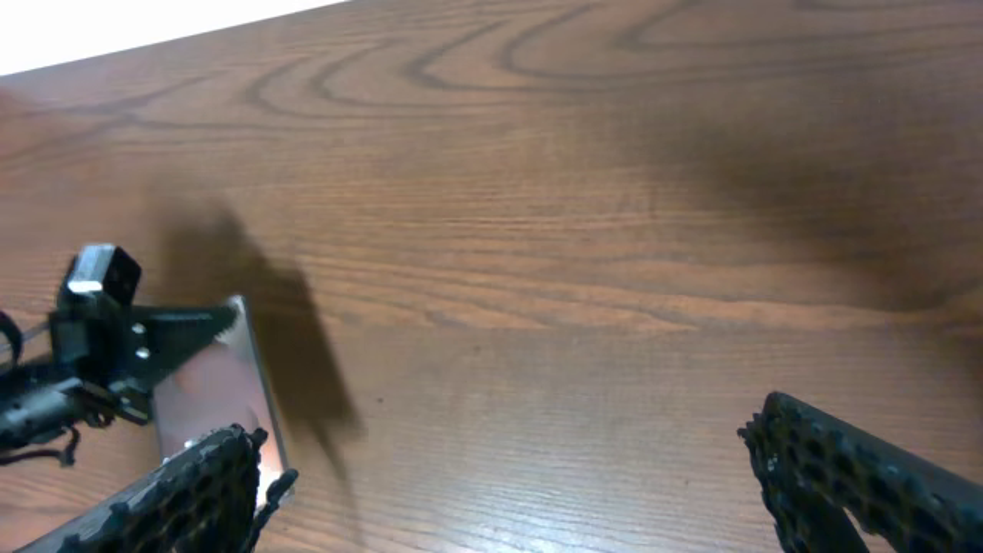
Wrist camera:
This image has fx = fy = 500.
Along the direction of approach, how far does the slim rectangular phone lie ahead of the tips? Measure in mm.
284 millimetres more.
